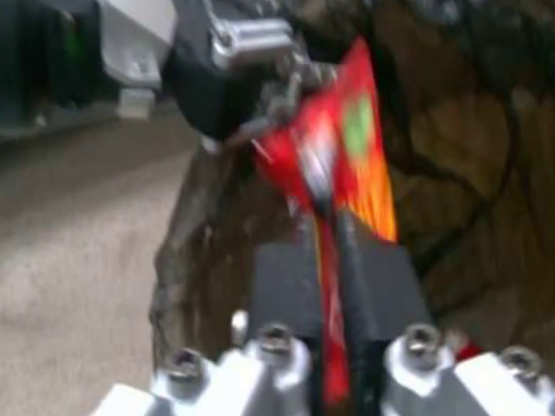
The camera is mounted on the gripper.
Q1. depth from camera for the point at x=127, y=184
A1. 75.4 cm or so.

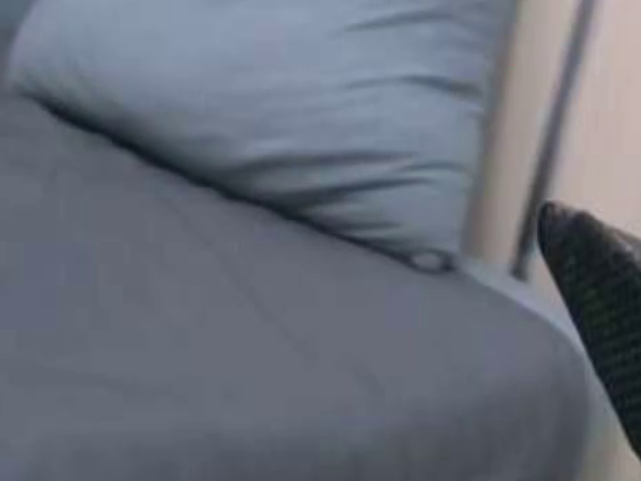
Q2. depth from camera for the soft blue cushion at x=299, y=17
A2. 82.0 cm or so.

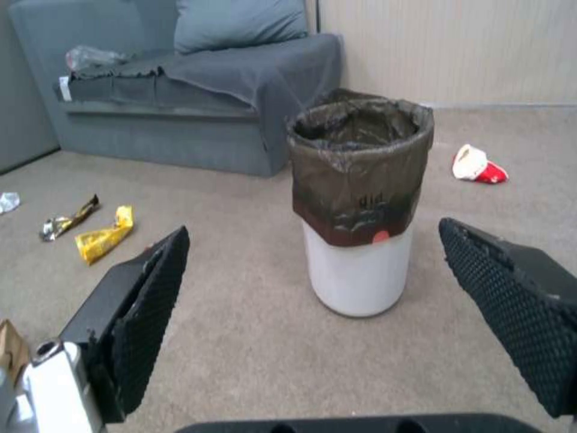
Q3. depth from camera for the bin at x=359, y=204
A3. 45.3 cm or so.

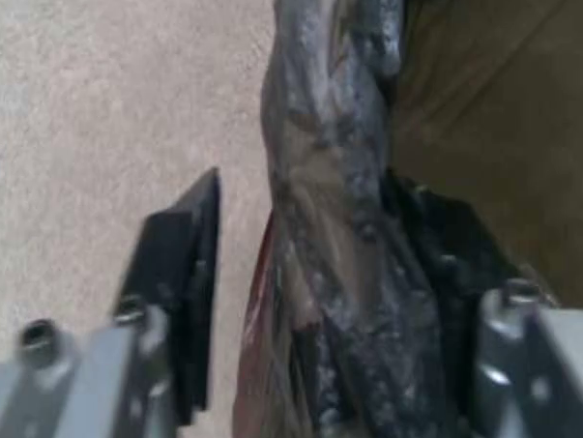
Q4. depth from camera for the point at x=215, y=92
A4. 32.1 cm or so.

